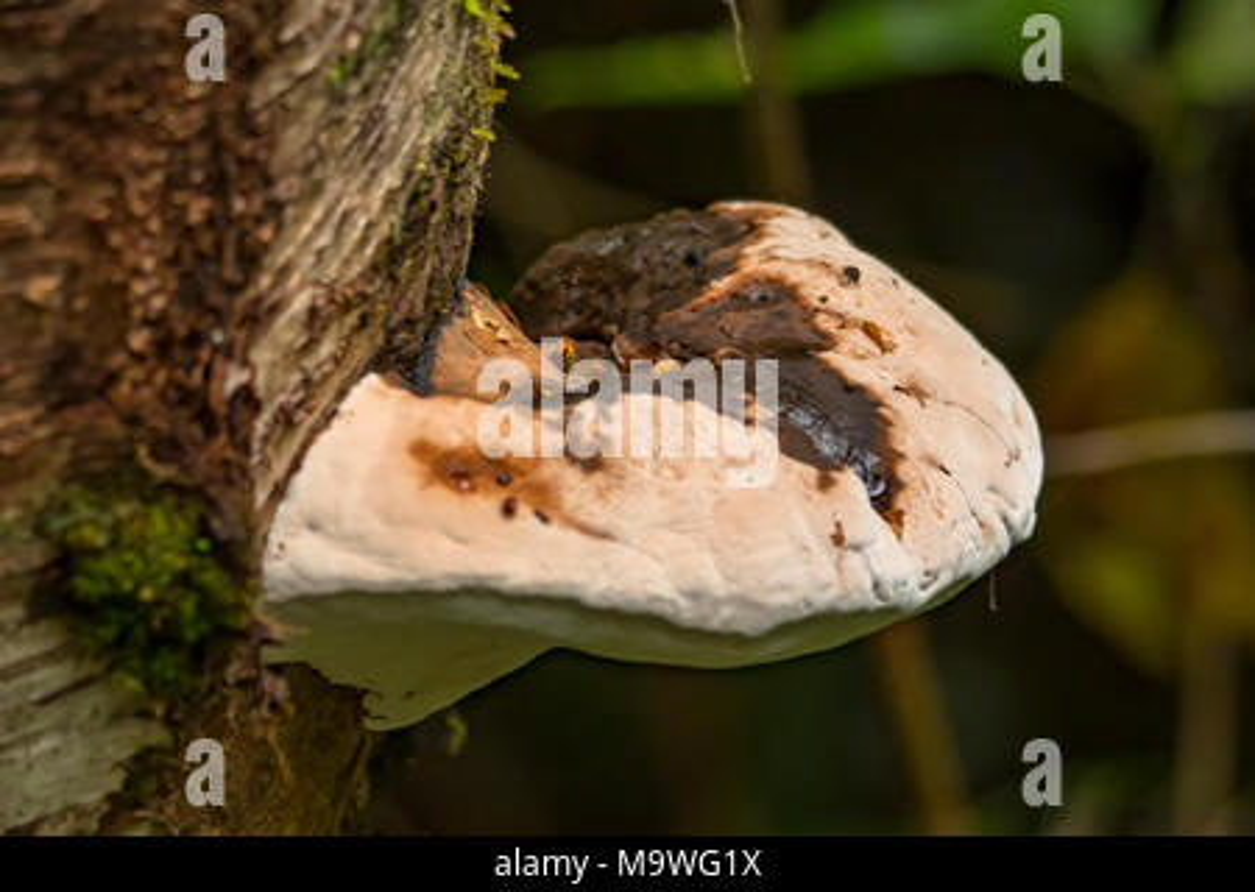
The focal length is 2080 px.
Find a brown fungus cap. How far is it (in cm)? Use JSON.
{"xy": [656, 528], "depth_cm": 33.8}
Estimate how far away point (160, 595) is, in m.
0.336
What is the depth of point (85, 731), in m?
0.346
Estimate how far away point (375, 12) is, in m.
0.346
